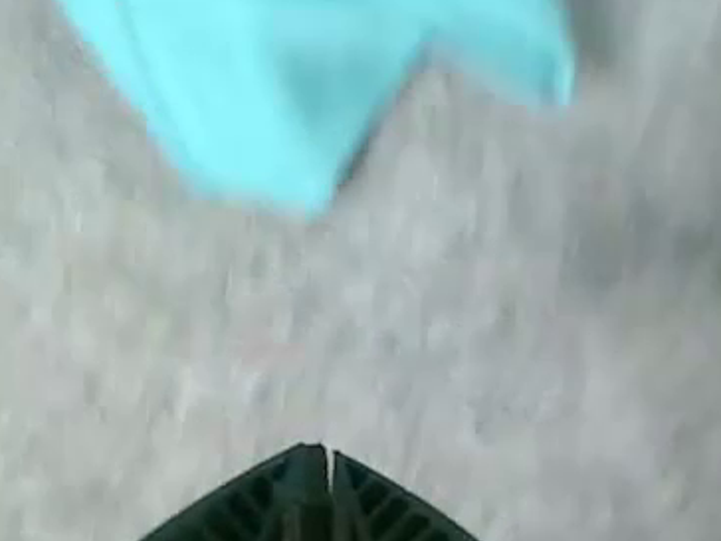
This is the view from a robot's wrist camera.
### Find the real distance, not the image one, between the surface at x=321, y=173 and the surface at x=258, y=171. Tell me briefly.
Straight line: 13 mm.

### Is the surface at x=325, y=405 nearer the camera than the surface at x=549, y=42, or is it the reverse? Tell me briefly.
Pretty sure it's the surface at x=549, y=42.

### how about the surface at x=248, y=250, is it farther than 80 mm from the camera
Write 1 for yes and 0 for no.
1

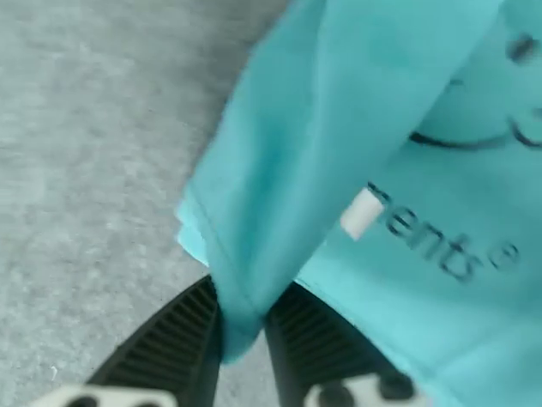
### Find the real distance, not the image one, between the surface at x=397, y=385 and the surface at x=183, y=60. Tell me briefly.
Straight line: 167 mm.

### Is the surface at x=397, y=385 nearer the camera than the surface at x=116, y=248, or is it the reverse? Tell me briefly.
Pretty sure it's the surface at x=397, y=385.

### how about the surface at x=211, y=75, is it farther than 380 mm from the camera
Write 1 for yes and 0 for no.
0

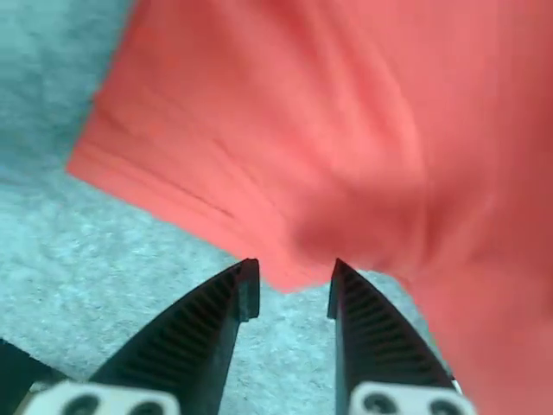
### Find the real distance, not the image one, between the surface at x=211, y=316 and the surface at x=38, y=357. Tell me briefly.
Straight line: 167 mm.

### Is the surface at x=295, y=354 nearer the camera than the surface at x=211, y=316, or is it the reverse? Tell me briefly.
Pretty sure it's the surface at x=211, y=316.

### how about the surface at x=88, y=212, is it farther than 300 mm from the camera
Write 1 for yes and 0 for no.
0

